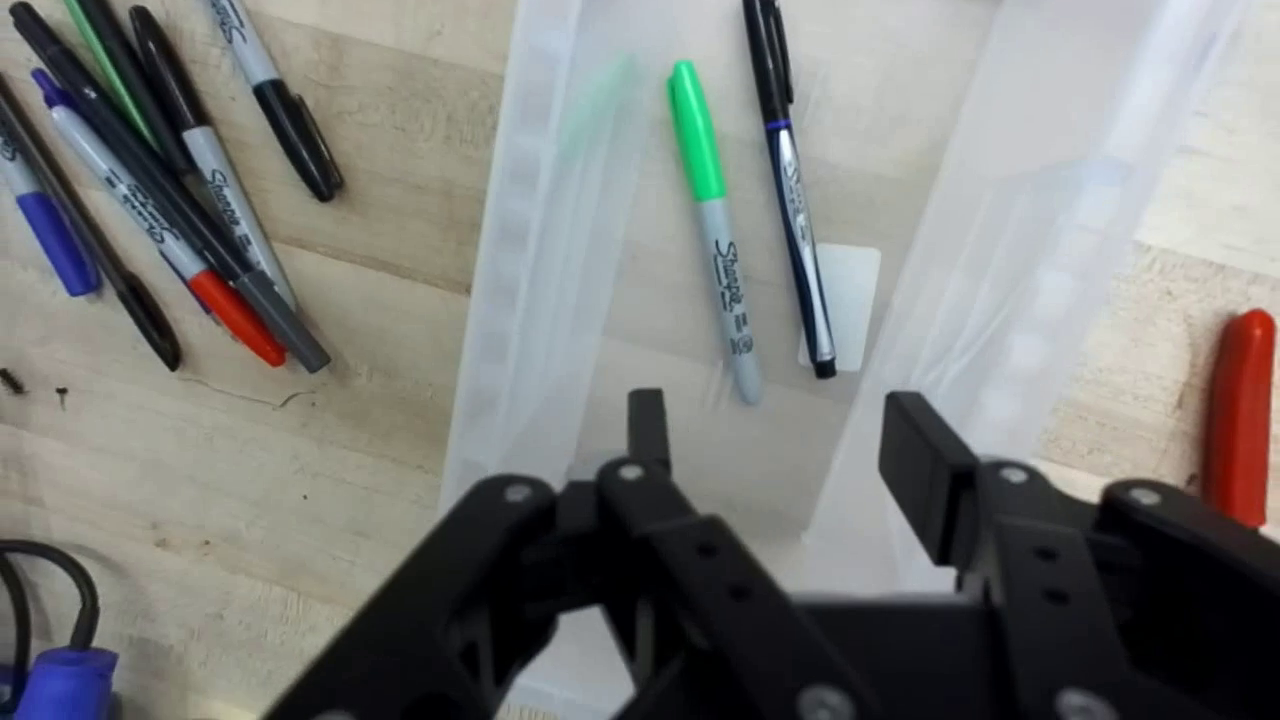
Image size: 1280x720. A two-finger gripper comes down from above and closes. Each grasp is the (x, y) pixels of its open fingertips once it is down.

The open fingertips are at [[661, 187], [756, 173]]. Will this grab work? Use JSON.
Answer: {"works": true}

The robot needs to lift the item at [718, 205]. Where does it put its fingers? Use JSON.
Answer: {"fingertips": [[679, 254], [762, 234]]}

